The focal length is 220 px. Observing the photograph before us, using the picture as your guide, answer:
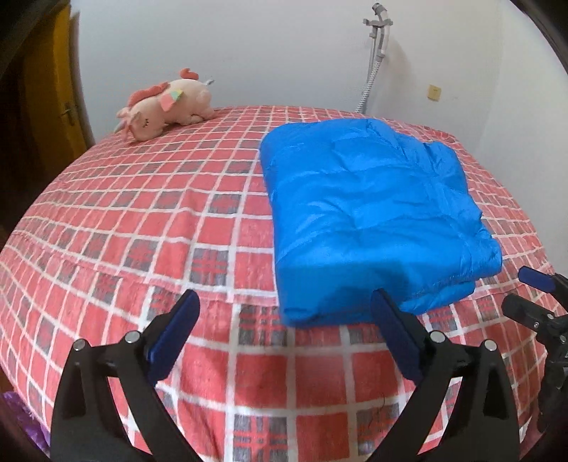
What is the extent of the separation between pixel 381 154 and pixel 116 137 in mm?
851

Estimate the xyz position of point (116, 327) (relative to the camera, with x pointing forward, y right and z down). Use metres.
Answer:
(0.153, -0.166, 0.091)

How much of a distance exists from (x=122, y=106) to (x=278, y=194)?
1558mm

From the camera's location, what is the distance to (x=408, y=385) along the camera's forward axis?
13.2 centimetres

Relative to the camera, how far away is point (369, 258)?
0.13m

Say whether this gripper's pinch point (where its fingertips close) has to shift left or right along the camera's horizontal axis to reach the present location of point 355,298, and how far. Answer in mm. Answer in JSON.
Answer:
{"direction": "right", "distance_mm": 45}

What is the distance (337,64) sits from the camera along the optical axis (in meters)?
0.84

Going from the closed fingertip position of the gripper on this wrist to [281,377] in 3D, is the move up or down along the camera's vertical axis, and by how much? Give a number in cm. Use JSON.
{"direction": "down", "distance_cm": 7.6}

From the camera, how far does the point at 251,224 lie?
0.857ft

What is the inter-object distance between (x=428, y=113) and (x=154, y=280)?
4.892 feet

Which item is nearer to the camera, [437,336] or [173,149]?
[437,336]

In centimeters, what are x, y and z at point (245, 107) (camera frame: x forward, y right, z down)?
(69.8, -14.3, -47.4)

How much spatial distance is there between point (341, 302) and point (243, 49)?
121.7cm

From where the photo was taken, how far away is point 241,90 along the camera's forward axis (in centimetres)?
96.9

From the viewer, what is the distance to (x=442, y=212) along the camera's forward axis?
156 mm

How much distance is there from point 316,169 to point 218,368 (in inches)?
7.63

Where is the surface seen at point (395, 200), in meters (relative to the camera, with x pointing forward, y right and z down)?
(0.162, 0.091, -0.029)

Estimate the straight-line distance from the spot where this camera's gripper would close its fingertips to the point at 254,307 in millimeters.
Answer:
69

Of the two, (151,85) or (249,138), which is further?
(151,85)

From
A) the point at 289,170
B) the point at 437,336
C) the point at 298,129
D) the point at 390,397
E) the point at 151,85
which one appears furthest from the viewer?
the point at 151,85

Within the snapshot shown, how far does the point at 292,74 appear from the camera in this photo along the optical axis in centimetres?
89.7

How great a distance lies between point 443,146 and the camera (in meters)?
0.22

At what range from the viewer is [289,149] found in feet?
0.75

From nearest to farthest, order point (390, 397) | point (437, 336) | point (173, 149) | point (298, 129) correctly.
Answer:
point (437, 336) → point (390, 397) → point (298, 129) → point (173, 149)

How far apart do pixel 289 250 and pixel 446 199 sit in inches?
6.33

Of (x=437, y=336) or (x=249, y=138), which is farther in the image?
(x=249, y=138)

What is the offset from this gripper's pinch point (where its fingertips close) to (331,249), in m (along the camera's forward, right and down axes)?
(0.009, 0.031, -0.026)
